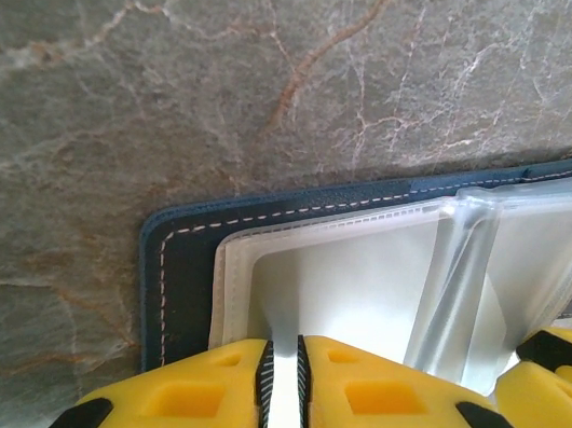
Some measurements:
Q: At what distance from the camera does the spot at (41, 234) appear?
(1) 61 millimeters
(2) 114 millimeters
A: 1
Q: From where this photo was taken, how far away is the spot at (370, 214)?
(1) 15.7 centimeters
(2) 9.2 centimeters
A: 2
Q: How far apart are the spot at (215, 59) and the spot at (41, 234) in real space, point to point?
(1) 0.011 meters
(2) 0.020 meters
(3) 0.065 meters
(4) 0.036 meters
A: 4
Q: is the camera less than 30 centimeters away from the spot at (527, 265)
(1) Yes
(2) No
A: 1
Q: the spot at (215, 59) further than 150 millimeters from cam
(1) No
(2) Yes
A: 1
